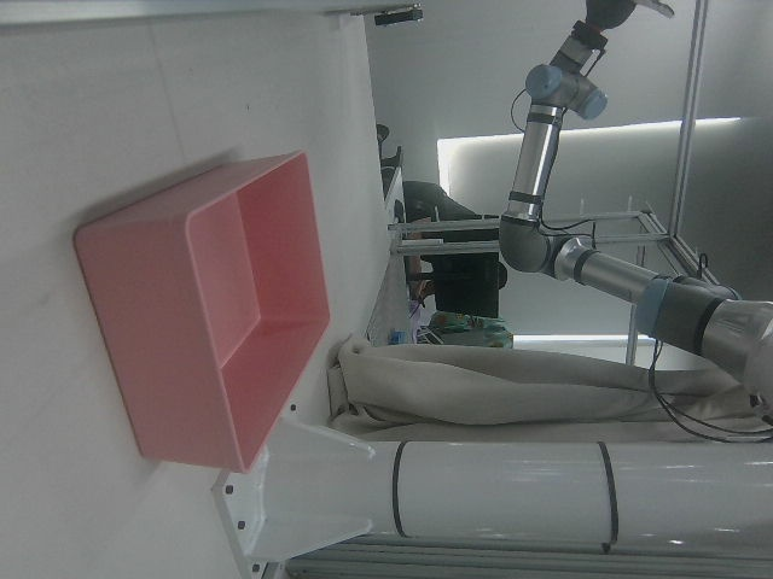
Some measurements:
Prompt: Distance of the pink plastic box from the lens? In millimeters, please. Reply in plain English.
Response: Roughly 641 millimeters from the viewpoint.

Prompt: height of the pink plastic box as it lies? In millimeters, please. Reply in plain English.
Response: It's 100 millimeters tall.

